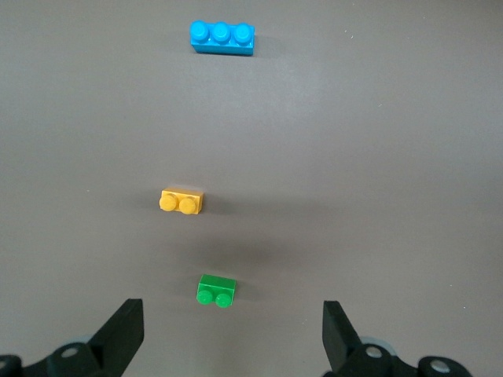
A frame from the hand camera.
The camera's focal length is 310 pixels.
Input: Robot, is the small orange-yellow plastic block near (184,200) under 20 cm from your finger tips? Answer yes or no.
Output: no
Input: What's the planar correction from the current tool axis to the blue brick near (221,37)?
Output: left by 3.7 cm; up by 26.1 cm
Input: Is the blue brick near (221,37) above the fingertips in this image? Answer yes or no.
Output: yes
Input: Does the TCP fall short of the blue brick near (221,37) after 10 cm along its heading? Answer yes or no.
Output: yes
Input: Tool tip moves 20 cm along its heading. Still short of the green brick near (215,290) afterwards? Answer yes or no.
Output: yes
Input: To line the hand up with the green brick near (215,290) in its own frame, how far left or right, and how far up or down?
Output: left by 5.6 cm; down by 13.9 cm
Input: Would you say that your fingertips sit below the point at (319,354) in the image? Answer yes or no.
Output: no
